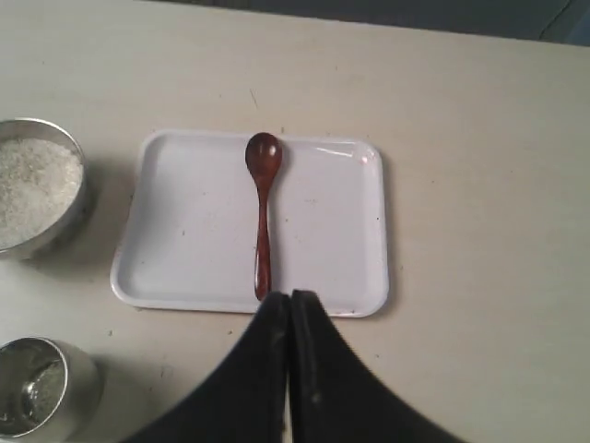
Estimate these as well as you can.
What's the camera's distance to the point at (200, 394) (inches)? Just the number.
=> 2.8
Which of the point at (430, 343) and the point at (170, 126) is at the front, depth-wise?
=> point at (430, 343)
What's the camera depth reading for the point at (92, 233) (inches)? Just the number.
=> 17.6
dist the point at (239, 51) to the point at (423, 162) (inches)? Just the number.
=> 10.2
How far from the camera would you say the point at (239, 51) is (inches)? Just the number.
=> 22.0
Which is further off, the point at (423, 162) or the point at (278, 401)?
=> point at (423, 162)
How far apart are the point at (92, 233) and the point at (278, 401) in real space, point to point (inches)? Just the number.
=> 16.7
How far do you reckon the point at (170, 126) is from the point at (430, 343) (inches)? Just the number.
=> 13.7
